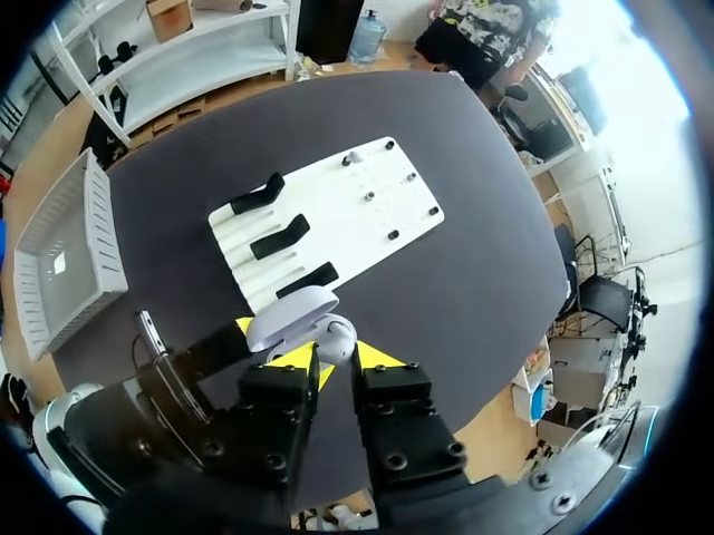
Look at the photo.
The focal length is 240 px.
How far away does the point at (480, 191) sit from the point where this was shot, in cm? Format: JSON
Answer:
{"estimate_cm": 37.1}
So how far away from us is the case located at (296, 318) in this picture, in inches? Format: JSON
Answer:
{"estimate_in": 3.9}
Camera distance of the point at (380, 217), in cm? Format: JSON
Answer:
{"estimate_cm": 30.9}
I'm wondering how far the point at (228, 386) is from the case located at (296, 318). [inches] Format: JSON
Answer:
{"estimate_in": 9.0}
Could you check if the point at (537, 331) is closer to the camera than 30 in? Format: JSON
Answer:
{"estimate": true}
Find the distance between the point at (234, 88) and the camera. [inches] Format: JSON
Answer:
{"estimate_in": 42.2}
